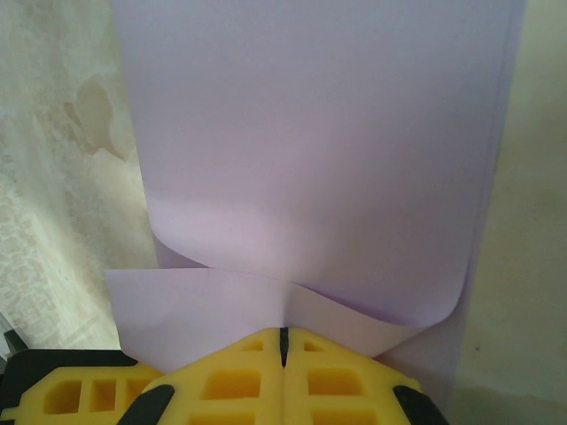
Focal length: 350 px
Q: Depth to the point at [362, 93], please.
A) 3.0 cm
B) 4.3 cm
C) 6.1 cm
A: C
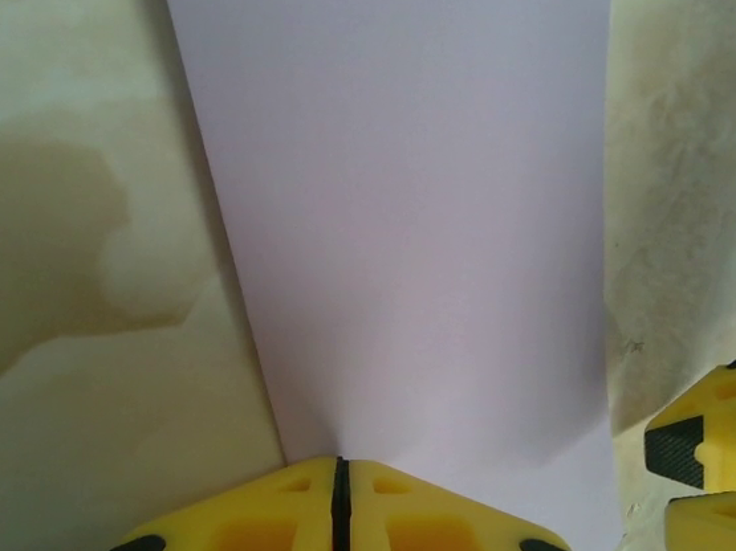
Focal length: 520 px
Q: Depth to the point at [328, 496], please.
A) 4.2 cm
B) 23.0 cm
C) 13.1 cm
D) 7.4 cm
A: D
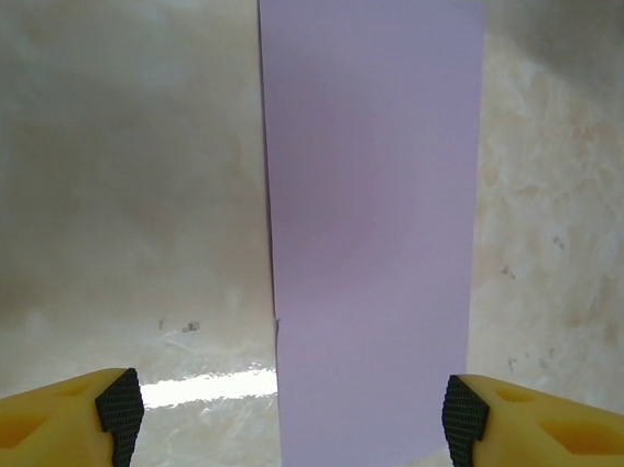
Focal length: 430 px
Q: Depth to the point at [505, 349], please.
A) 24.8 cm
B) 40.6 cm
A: A
